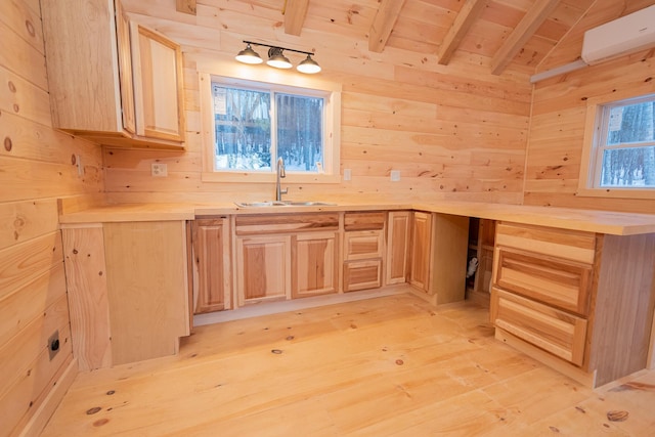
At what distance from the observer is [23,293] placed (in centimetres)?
122

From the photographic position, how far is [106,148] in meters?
2.29

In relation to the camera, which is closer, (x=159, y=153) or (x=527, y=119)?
(x=159, y=153)

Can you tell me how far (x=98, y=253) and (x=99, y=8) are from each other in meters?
1.23

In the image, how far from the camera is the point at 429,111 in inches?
131

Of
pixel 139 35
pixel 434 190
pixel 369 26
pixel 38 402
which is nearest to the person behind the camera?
pixel 38 402

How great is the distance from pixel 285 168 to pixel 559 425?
2.49 m

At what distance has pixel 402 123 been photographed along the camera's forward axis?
3.22 meters

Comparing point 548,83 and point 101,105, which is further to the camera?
point 548,83

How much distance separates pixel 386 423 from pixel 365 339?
0.73m

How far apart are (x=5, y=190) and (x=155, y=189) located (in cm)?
133

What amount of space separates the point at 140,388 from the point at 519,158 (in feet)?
14.5

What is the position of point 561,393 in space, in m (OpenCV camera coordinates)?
(1.18, 0.88, 1.55)

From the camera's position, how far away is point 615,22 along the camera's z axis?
289 centimetres

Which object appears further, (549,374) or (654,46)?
(654,46)

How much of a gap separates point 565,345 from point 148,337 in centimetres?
230

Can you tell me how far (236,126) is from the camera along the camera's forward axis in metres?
2.70

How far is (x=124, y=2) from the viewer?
221 centimetres

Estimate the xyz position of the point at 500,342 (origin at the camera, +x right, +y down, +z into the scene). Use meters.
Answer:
(1.15, 0.82, 2.05)

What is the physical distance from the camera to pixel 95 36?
152 centimetres

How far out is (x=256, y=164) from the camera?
2.79 meters

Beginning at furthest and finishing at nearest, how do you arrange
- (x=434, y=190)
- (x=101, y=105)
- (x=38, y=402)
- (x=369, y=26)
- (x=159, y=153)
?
(x=434, y=190)
(x=369, y=26)
(x=159, y=153)
(x=101, y=105)
(x=38, y=402)

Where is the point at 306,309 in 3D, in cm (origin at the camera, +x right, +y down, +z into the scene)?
(-17, 75, 254)
